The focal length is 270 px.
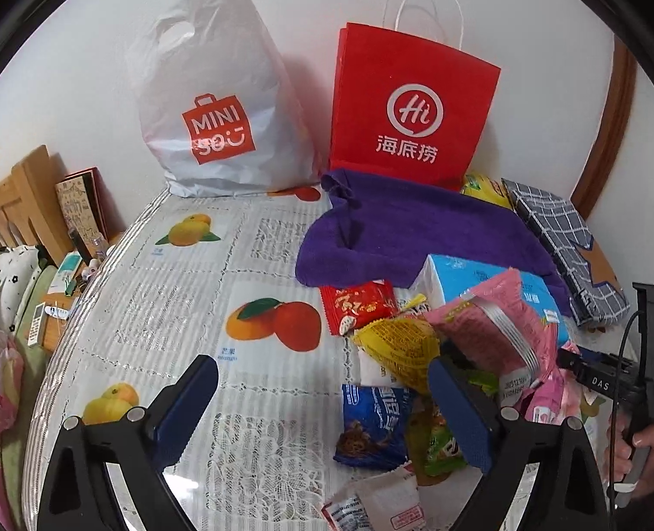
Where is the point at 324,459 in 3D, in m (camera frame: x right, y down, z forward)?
(-0.001, 0.129, 0.143)

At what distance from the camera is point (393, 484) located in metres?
0.117

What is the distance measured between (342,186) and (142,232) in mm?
284

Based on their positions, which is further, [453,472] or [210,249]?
[210,249]

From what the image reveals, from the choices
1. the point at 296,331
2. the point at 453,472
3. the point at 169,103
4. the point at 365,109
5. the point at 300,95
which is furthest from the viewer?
the point at 300,95

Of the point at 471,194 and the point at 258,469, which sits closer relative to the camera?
the point at 258,469

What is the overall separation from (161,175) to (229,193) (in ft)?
0.872

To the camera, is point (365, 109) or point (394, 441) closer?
point (394, 441)

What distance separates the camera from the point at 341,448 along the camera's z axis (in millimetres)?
146

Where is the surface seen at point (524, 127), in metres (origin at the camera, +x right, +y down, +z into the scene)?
(0.426, -0.309, 0.400)

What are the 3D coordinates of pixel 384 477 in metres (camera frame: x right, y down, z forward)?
(0.036, 0.128, 0.120)

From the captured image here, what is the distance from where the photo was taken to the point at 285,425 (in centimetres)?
16.0

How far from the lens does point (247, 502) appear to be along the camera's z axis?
112 mm

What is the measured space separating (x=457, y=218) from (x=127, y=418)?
45.7 cm

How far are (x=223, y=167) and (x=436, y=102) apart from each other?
0.318 m

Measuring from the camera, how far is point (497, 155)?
456 millimetres

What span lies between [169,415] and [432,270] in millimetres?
212

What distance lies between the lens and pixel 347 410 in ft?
0.529

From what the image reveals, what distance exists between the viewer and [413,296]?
9.98 inches

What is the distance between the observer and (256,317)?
0.225 meters

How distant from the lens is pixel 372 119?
340 mm

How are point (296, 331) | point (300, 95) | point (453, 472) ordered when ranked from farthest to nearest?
point (300, 95) > point (296, 331) > point (453, 472)

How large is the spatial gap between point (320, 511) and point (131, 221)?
2.444 feet
